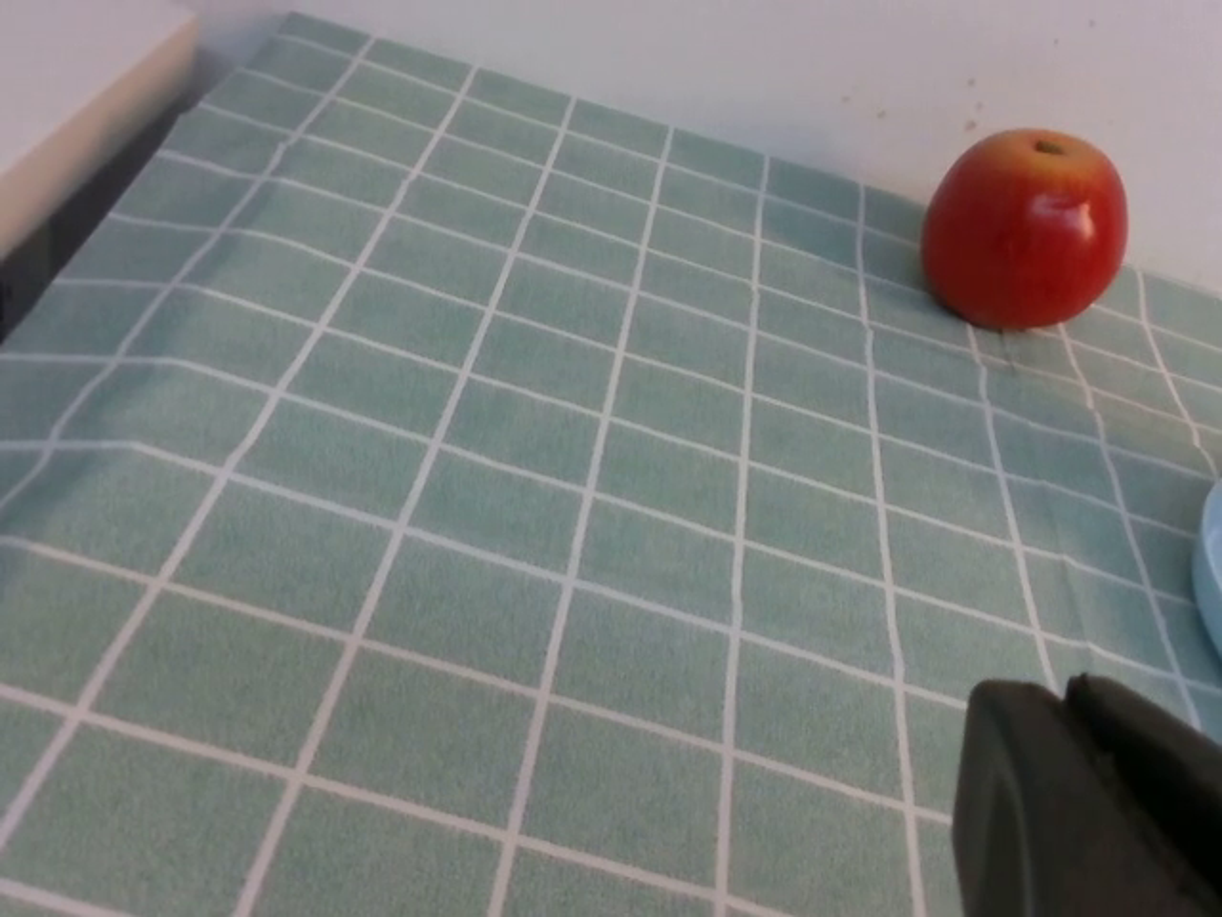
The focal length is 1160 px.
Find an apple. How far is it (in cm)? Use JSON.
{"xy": [1024, 234], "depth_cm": 45.6}
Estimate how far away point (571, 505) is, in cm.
33.5
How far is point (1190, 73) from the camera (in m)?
0.521
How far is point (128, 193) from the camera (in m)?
0.395
